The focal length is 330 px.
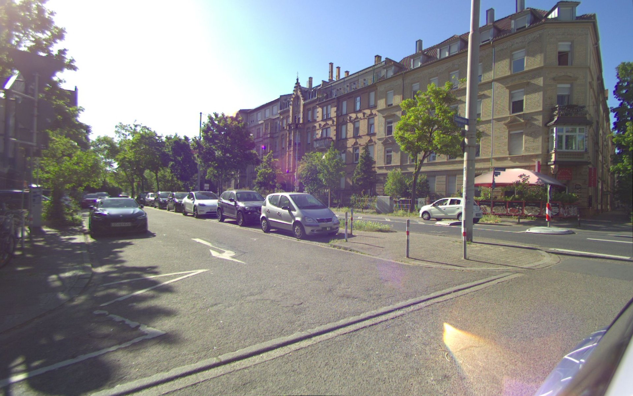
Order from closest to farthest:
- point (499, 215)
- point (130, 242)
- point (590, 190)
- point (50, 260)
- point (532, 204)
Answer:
point (50, 260) < point (130, 242) < point (499, 215) < point (532, 204) < point (590, 190)

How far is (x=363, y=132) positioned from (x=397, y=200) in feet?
48.9

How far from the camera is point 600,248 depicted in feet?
29.3

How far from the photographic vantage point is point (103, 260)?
25.3 feet

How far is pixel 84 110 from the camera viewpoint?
54.1 feet

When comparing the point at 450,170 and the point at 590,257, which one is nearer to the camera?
the point at 590,257

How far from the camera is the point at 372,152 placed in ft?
144

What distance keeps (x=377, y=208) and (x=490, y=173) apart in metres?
9.50

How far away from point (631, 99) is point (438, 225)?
3619 centimetres

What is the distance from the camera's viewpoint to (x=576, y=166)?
27.2 m

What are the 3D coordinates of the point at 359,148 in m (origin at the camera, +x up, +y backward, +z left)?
(6.10, -45.20, -6.54)

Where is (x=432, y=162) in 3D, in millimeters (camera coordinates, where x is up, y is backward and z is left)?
(3329, -36138, -13218)

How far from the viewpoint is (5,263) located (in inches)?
244

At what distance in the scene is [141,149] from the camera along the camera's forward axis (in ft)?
153

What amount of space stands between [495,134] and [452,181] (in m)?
6.02

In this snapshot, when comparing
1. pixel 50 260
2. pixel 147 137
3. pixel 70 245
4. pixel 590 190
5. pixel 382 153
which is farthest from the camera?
pixel 147 137

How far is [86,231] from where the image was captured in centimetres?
1330

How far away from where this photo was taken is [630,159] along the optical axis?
23135 mm

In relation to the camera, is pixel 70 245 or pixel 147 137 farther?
pixel 147 137

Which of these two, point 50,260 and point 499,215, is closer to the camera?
point 50,260

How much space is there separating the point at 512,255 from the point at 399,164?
107 ft

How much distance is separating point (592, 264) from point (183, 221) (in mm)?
16664

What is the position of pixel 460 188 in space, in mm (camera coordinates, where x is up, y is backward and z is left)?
(469, -27518, -12453)
